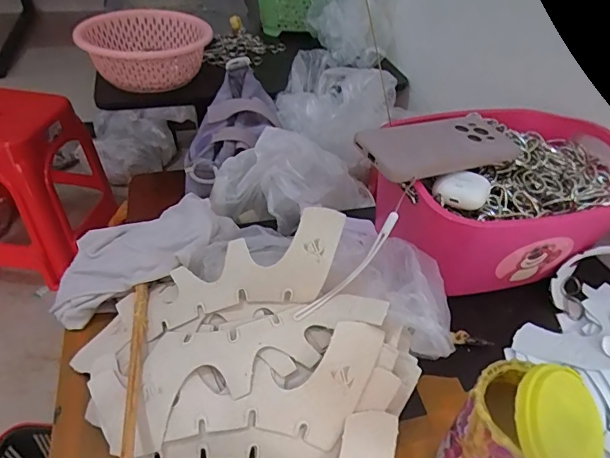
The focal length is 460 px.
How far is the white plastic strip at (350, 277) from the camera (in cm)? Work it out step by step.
Edge pixels: (398, 215), (298, 320)
Real size ≈ 12.9 cm
Apparent size = sqrt((398 - 298)^2 + (320 - 215)^2) = 145 px
Distance = focal length * real size / apparent size = 460 * 12.9 / 145 = 40.9 cm
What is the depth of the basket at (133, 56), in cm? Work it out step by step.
Edge pixels: (72, 38), (213, 38)
Real size ≈ 25.6 cm
Apparent size = 213 - 72 = 141 px
Distance = focal length * real size / apparent size = 460 * 25.6 / 141 = 83.5 cm
